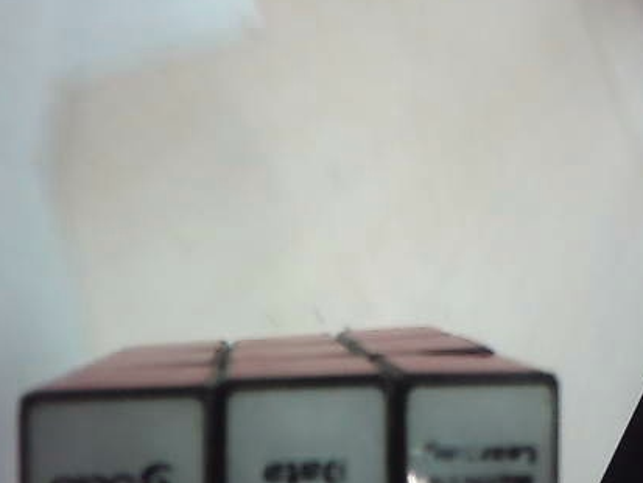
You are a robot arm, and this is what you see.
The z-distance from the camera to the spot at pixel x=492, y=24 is 30cm.
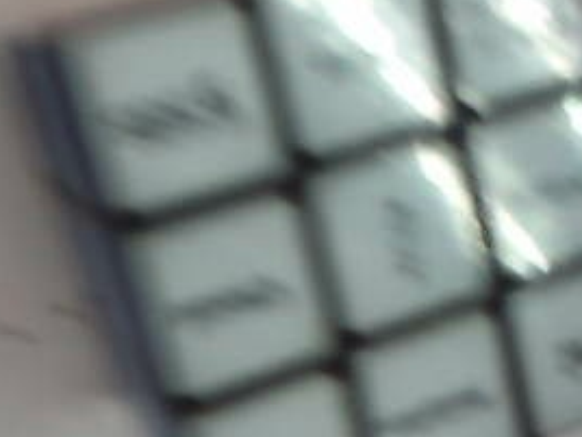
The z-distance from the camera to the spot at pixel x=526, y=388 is 11cm.
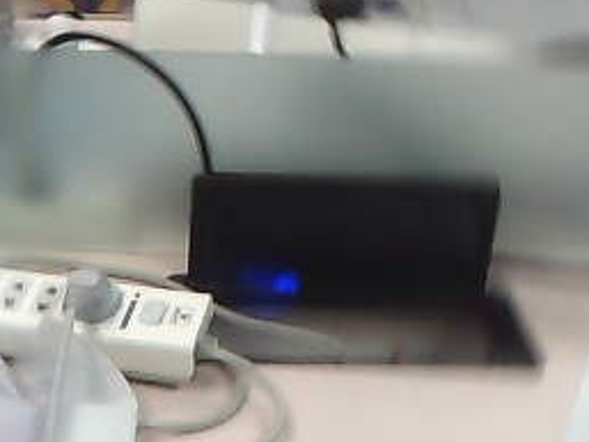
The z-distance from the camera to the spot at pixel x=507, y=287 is 83cm.
